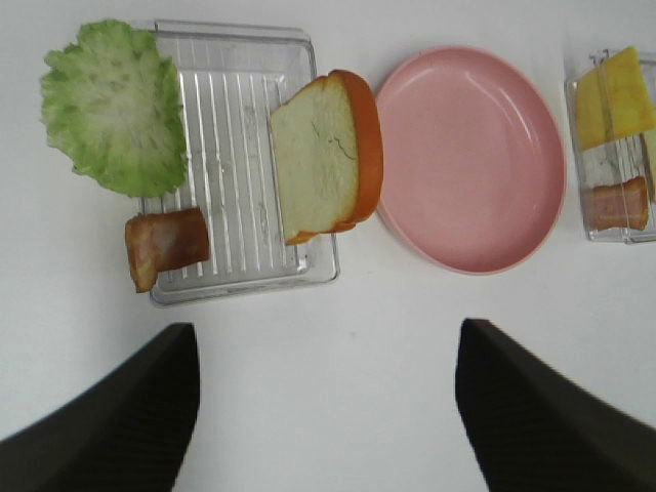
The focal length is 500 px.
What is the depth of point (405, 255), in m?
0.45
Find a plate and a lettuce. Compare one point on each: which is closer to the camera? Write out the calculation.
Plate: at (473, 195), depth ≈ 47.7 cm
Lettuce: at (110, 91), depth ≈ 31.5 cm
Depths: 31.5 < 47.7
Closer: lettuce
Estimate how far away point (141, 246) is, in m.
0.29
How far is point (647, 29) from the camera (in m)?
0.60
